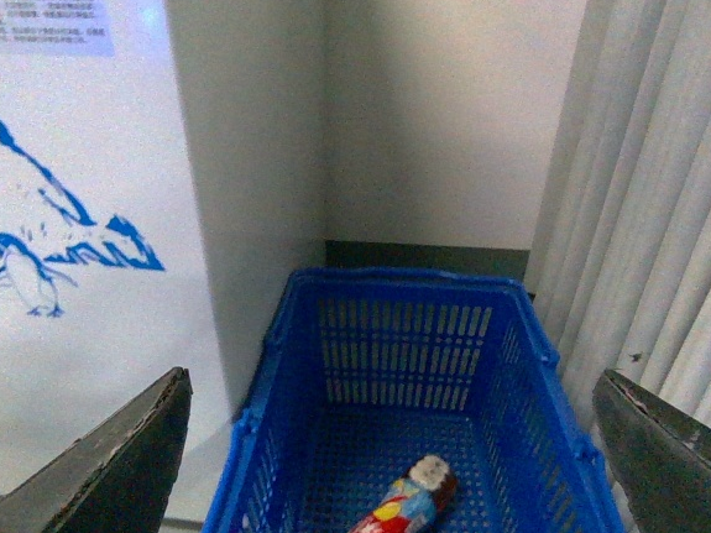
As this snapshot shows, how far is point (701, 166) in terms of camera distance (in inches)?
17.34

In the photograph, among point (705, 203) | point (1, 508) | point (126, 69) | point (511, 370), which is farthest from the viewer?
point (511, 370)

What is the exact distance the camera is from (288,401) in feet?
1.921

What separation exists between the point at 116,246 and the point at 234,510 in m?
0.229

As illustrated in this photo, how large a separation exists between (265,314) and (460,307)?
0.929 ft

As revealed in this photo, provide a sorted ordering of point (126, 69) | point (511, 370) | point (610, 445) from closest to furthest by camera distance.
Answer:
point (610, 445)
point (126, 69)
point (511, 370)

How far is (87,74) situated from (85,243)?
0.411 ft

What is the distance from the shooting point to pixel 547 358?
1.724 ft

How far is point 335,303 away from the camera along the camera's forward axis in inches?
27.66

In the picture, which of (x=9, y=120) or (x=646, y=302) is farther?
(x=646, y=302)

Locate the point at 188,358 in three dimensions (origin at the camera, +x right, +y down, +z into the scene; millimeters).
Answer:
(-145, 80, 424)

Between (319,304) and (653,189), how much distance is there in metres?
0.430

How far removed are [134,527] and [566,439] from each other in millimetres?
440

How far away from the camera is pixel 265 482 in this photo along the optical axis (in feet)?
1.567

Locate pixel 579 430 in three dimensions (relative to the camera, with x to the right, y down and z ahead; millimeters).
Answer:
(203, 149, 444)

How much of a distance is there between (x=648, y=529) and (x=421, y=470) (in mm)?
620

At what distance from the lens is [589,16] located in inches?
25.62

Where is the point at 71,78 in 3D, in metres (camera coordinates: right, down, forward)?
(-0.179, -0.118, 0.307)

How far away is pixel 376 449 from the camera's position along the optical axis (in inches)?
28.94

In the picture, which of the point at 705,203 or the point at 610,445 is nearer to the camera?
the point at 610,445

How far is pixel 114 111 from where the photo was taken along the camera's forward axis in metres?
0.315

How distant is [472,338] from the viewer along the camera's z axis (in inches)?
28.13

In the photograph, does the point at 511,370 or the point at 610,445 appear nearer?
the point at 610,445
